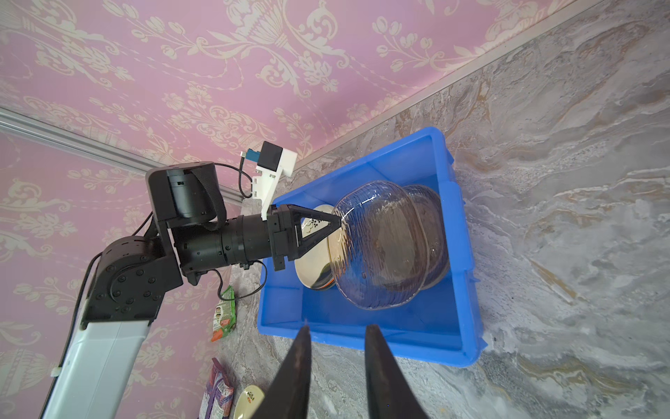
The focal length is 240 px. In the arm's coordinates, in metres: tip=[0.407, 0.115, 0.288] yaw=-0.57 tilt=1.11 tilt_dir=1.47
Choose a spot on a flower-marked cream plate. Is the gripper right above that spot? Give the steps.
Flower-marked cream plate: at (254, 391)
Where the gripper would land: (334, 338)
Gap right in the image ≈ 0.005 m, after correcting for the viewing angle (in raw pixels, the point is left of the landing spot)
Gap up in the image ≈ -0.011 m
Image right, in the arm's axes = (cos(yaw), sin(yaw)) = (cos(-0.57), sin(-0.57)) = (0.842, -0.540)
Image up, in the arm's axes = (-sin(yaw), cos(yaw)) = (0.540, 0.842)
Move = gap right * image right + gap up * image up = 0.005 * (0.842, -0.540) + (-0.011) * (0.540, 0.842) = (-0.002, -0.012) m
Target = tip + move = (0.407, 0.115) + (-0.002, -0.012) = (0.405, 0.103) m
Distance to move = sqrt((-0.002)^2 + (-0.012)^2) = 0.012 m
Lined up (within 0.02 m)? 0.012 < 0.02, so yes
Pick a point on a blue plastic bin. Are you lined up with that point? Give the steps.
Blue plastic bin: at (431, 329)
Where the gripper would land: (334, 338)
Gap right in the image ≈ -0.070 m, after correcting for the viewing angle (in raw pixels, the point is right of the landing spot)
Gap up in the image ≈ 0.000 m
Image right, in the arm's axes = (cos(yaw), sin(yaw)) = (cos(-0.57), sin(-0.57)) = (0.842, -0.540)
Image up, in the arm's axes = (-sin(yaw), cos(yaw)) = (0.540, 0.842)
Move = gap right * image right + gap up * image up = -0.070 * (0.842, -0.540) + 0.000 * (0.540, 0.842) = (-0.059, 0.038) m
Target = tip + move = (0.407, 0.115) + (-0.059, 0.038) = (0.348, 0.153) m
Distance to move = sqrt((-0.059)^2 + 0.038^2) = 0.070 m
Lined up (within 0.02 m)? 0.070 >= 0.02, so no
